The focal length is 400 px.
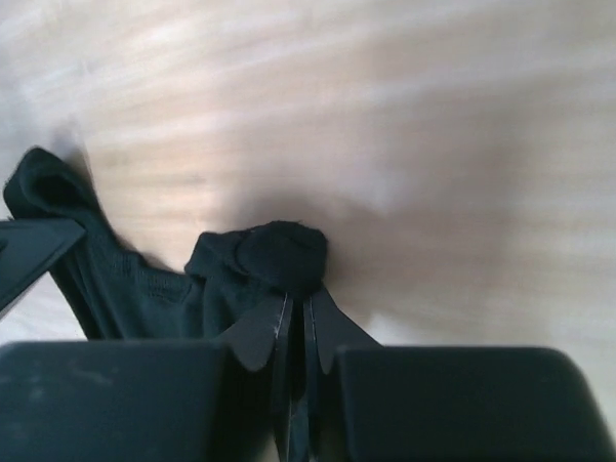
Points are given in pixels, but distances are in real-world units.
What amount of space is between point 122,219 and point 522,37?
0.191 m

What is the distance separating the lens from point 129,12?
15.9cm

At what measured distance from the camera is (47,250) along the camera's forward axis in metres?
0.204

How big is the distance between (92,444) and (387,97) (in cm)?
10.9

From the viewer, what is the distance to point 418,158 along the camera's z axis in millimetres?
117

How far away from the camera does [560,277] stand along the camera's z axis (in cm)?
10.6

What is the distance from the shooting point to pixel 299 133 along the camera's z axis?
0.135m

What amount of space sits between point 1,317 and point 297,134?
0.184 metres

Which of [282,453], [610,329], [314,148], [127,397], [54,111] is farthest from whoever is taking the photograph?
[54,111]

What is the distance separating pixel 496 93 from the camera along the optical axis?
10.1 cm

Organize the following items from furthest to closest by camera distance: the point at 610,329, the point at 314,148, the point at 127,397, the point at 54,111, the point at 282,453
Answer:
the point at 54,111, the point at 314,148, the point at 610,329, the point at 282,453, the point at 127,397

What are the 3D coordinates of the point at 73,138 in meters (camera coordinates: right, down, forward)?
(-0.124, -0.049, 0.210)

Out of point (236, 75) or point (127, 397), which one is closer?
point (127, 397)

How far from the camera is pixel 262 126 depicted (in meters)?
0.142

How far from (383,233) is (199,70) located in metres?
0.091

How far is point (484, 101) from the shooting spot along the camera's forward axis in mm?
103

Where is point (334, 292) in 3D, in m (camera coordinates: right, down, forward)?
(0.010, 0.023, 0.148)

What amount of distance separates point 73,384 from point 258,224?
0.127 m

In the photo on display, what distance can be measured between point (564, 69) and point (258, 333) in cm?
9.2

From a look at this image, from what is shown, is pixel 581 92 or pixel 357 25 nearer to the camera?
pixel 581 92

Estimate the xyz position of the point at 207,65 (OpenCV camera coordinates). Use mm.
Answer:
(-37, -61, 147)

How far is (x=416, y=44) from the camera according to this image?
0.352ft

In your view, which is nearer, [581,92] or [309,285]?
[581,92]
